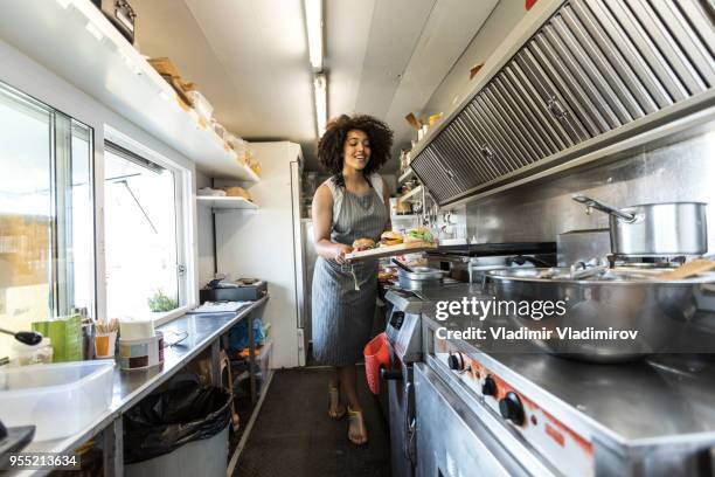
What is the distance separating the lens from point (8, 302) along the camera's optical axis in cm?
108

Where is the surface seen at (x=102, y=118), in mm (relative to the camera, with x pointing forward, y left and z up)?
(1520, 1178, 553)

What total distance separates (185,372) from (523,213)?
2.12 metres

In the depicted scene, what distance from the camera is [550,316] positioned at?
0.68 meters

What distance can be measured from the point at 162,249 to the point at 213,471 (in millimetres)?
1732

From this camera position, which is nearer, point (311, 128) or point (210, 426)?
point (210, 426)

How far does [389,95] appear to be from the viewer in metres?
2.91

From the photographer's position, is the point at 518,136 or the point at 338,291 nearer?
the point at 518,136

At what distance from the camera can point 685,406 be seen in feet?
1.53

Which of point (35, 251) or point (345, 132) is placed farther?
point (345, 132)

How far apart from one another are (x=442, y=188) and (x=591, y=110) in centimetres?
159

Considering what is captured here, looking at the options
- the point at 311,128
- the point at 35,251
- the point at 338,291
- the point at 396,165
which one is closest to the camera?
the point at 35,251

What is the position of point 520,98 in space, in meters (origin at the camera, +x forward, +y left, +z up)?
(1.36, -0.67, 0.58)

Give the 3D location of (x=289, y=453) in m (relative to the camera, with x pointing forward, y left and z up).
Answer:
(1.94, 0.40, -1.27)

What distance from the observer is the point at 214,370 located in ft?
5.70

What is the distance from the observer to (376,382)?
63.3 inches

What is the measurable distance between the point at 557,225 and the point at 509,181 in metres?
0.31

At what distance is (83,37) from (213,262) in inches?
101

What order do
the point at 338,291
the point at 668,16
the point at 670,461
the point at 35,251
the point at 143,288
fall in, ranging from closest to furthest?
the point at 670,461 < the point at 668,16 < the point at 35,251 < the point at 338,291 < the point at 143,288

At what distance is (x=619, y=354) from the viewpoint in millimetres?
598

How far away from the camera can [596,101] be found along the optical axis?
3.41 feet

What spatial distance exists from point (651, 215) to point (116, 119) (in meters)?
2.18

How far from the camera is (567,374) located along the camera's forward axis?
0.60 meters
